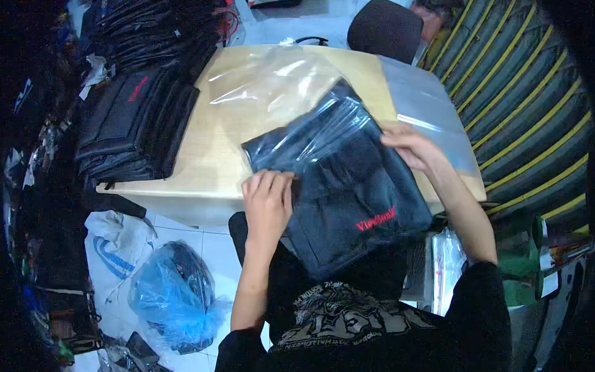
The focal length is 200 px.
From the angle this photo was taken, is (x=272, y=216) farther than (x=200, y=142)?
No

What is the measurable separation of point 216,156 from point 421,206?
16.32 inches

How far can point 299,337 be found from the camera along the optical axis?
20.9cm

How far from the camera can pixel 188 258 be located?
0.936 meters

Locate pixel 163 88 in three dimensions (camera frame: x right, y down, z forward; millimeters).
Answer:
(-316, -230, 339)

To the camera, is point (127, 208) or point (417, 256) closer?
point (417, 256)

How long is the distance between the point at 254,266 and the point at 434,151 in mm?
357

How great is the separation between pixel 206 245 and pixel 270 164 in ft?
3.116

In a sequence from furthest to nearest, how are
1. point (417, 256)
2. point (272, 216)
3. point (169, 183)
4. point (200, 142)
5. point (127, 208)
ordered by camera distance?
point (127, 208), point (417, 256), point (200, 142), point (169, 183), point (272, 216)

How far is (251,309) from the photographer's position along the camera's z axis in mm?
302

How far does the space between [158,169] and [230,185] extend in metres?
0.170

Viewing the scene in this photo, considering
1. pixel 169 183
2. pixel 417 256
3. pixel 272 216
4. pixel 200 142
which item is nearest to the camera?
pixel 272 216

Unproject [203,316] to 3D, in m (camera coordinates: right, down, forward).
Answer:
(-0.488, 0.662, 0.745)

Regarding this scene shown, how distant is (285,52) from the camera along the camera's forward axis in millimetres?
444

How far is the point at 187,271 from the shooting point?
0.855 meters

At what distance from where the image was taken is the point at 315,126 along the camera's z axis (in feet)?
1.076

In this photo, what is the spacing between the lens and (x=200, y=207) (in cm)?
107.4

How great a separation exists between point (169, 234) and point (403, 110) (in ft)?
4.511

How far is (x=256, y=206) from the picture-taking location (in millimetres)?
297

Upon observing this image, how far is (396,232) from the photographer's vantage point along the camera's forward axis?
31.2 centimetres

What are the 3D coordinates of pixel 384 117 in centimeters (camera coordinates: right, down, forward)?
(22.8, -18.2, 45.9)

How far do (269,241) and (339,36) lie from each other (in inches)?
52.26

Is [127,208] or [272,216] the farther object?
[127,208]
